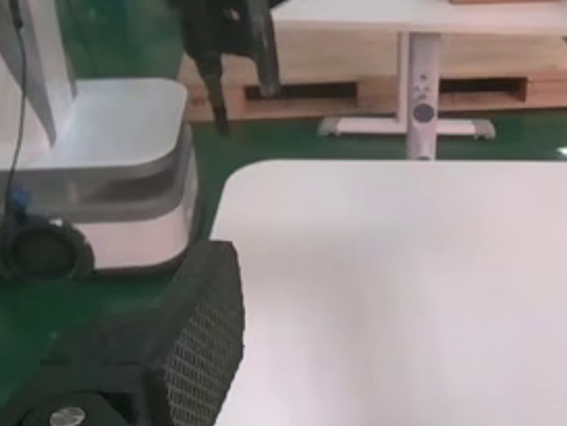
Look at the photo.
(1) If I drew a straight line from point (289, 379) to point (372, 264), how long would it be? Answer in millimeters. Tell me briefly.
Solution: The direct distance between point (289, 379) and point (372, 264) works out to 143 mm.
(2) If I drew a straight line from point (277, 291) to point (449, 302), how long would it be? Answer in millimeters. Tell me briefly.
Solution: The direct distance between point (277, 291) and point (449, 302) works out to 141 mm.
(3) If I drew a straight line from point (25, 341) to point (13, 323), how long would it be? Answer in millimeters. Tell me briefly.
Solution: The direct distance between point (25, 341) and point (13, 323) works out to 73 mm.
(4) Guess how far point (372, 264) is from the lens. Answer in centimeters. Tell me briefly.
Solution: The camera sees point (372, 264) at a depth of 76.7 cm.
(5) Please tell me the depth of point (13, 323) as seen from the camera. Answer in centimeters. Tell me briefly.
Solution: The camera sees point (13, 323) at a depth of 196.4 cm.
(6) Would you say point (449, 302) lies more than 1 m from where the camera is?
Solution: No.
